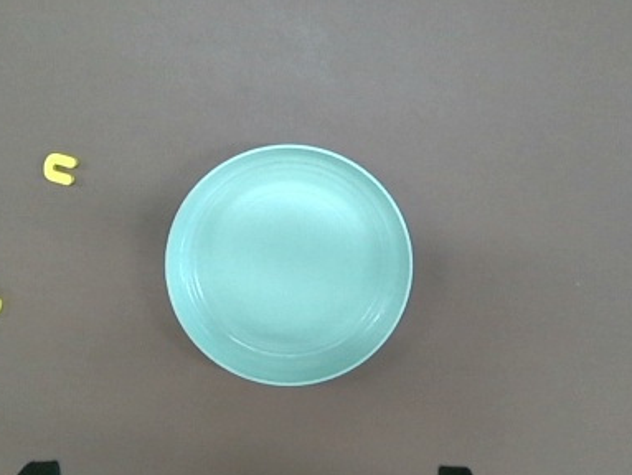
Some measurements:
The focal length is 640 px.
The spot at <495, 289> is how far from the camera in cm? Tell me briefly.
54.4 centimetres, roughly.
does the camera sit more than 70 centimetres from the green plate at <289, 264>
No
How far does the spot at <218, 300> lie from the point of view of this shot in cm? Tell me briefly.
53.4 centimetres.
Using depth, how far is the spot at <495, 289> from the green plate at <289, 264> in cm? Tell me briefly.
Around 17.6 centimetres.
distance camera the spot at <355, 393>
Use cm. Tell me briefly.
That's 55.7 centimetres.
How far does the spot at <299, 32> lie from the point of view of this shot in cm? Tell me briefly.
Depth: 50.5 centimetres.
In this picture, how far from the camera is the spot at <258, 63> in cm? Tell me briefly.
Roughly 50.8 centimetres from the viewpoint.
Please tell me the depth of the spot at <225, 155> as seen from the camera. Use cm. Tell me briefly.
Roughly 52.0 centimetres.
